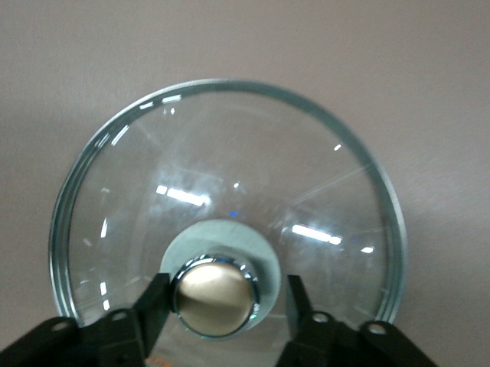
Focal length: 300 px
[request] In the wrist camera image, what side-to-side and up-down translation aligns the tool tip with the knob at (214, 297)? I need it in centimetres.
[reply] 0.6 to the left / 1.0 up
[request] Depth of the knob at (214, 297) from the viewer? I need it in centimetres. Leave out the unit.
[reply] 14.5
